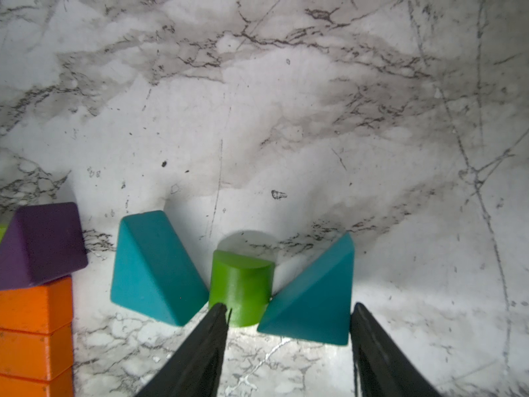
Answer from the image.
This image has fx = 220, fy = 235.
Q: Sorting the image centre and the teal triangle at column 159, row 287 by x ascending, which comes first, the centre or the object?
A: The object.
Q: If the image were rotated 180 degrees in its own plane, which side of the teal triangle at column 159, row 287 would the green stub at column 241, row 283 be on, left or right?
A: Left.
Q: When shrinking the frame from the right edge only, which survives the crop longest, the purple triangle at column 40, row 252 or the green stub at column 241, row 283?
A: The purple triangle.
